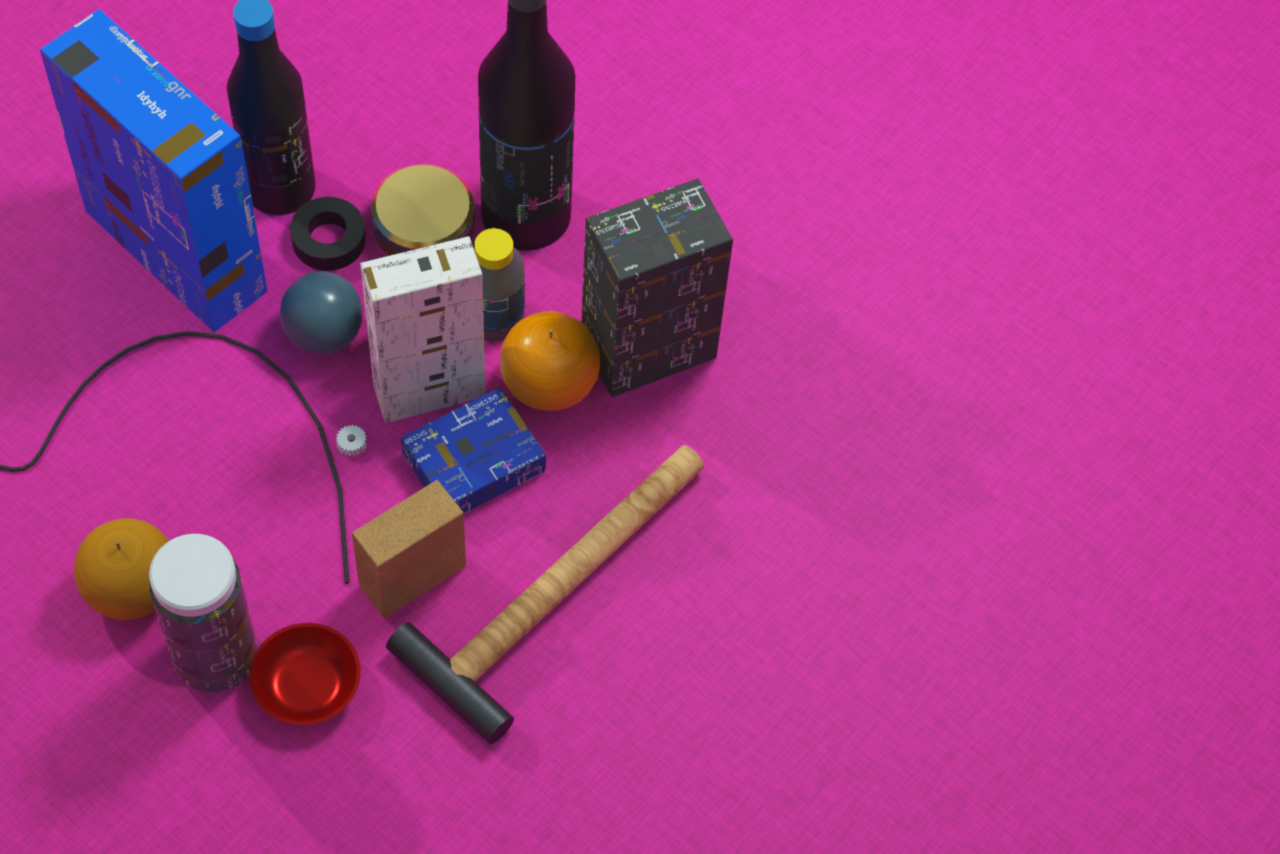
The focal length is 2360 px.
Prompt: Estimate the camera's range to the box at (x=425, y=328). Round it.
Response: 179 cm

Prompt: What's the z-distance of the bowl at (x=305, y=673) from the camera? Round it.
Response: 178 cm

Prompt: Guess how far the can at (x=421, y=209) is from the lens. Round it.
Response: 195 cm

